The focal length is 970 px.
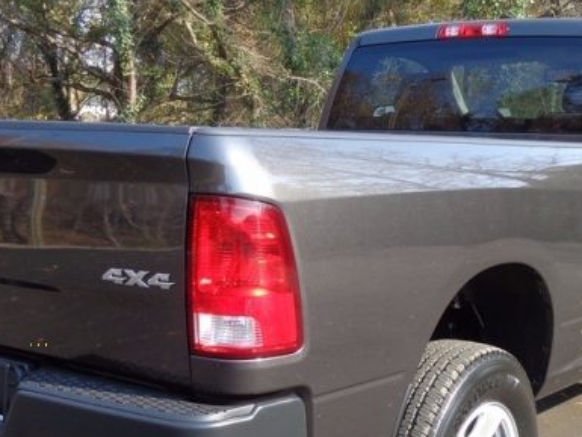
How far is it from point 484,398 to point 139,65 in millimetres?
20846

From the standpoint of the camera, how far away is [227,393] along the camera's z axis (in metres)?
2.36

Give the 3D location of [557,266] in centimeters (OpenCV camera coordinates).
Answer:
(95, 17, 345)

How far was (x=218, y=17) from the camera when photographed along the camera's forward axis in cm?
2075

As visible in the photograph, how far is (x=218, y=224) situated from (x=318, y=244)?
27 cm

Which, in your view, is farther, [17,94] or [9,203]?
[17,94]

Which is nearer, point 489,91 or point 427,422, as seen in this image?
point 427,422

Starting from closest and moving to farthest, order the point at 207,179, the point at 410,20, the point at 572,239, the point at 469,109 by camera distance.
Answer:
the point at 207,179 < the point at 572,239 < the point at 469,109 < the point at 410,20

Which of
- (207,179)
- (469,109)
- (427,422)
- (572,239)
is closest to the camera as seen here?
(207,179)

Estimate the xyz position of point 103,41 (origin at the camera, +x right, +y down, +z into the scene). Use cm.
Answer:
(-450, -424, 2388)

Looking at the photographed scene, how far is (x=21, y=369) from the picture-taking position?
2757mm

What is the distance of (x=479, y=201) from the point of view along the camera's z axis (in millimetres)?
3027

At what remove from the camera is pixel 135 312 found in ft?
8.20

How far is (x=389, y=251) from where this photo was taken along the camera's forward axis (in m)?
2.66

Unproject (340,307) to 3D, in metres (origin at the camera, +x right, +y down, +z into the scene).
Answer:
(0.13, 0.23, 2.51)

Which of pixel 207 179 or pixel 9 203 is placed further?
pixel 9 203

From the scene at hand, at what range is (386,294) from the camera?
2660mm

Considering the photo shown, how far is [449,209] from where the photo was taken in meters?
2.90

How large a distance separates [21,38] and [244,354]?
23.4 metres

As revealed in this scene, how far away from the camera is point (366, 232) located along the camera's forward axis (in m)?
2.59

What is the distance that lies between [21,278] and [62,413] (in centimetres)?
45

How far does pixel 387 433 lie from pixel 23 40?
23.3m

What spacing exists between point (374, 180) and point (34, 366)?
109 centimetres
